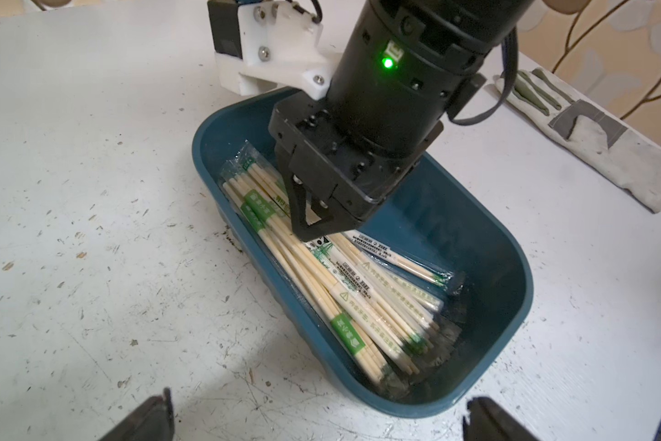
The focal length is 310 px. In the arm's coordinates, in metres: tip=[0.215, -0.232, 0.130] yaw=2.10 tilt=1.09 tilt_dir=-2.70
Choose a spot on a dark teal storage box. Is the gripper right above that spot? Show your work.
Dark teal storage box: at (435, 224)
Going straight down, the gripper lands at: (288, 439)
Offset right in the picture ≈ 0.120 m
Offset up in the picture ≈ 0.154 m
Picture right, in the arm's axes = (cos(yaw), sin(yaw)) = (cos(2.10), sin(2.10)) = (-0.505, 0.863)
Picture up, in the arm's axes = (-sin(yaw), cos(yaw)) = (-0.863, -0.505)
Move = offset right × picture right + offset up × picture up = 0.120 × (-0.505, 0.863) + 0.154 × (-0.863, -0.505) = (-0.194, 0.026) m
Target = tip + move = (0.215, -0.232) + (-0.194, 0.026) = (0.021, -0.206) m
Length of the move = √((-0.194)² + 0.026²) = 0.196 m
Lined up (within 0.02 m)? 0.196 ≥ 0.02, so no
